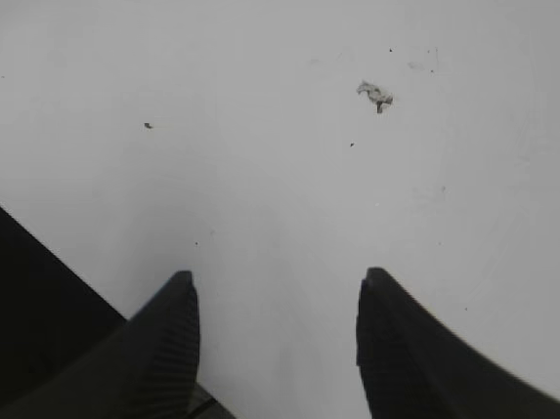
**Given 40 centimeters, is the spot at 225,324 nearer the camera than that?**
Yes.

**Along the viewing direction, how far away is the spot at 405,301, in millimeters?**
99 millimeters.

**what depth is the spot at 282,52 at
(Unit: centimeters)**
29.0 centimeters.

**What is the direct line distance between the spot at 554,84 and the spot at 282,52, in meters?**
0.188 meters.

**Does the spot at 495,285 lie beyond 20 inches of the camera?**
No.

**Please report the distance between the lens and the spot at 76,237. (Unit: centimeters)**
27.5 centimeters.

